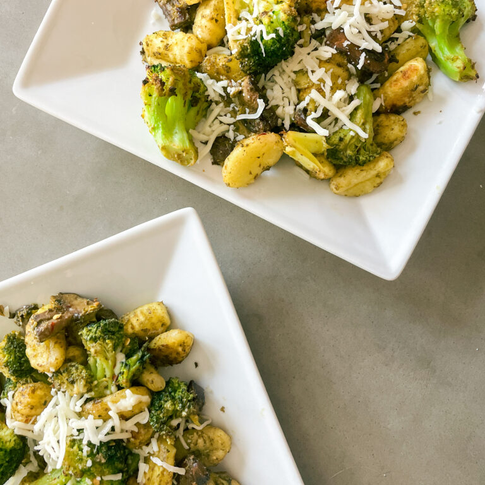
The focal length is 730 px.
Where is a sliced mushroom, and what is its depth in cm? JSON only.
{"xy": [359, 55], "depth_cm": 31.6}
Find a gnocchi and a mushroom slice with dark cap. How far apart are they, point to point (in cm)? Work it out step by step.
Gnocchi: at (362, 177), depth ≈ 32.6 cm
Mushroom slice with dark cap: at (64, 314), depth ≈ 32.5 cm
Offset across the image ≈ 14.7 cm
Depth offset = 32.6 - 32.5 = 0.1 cm
Distance = sqrt(offset across the image^2 + depth offset^2) = sqrt(14.7^2 + 0.1^2) = 14.7 cm
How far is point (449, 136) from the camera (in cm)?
32.5
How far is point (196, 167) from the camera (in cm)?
33.6
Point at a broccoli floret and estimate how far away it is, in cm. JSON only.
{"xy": [173, 109], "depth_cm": 32.5}
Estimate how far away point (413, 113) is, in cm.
33.3
